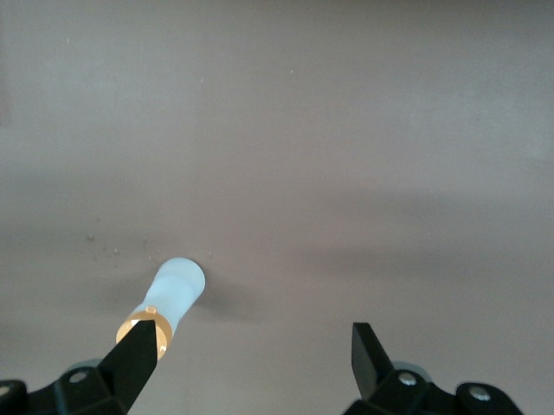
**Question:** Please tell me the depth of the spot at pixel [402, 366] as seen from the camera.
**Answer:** 53.1 cm

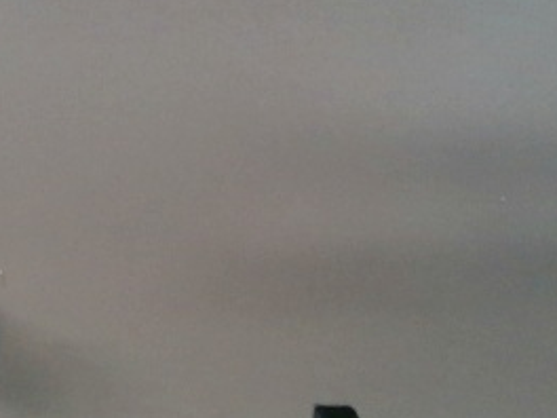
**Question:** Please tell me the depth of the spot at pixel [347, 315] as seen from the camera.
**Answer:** 55.2 cm

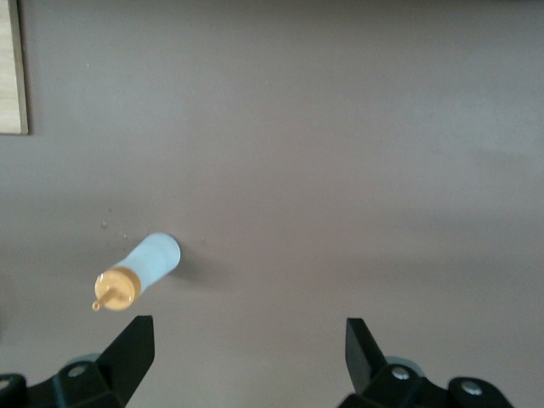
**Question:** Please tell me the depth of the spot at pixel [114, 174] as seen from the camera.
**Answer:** 55.3 cm

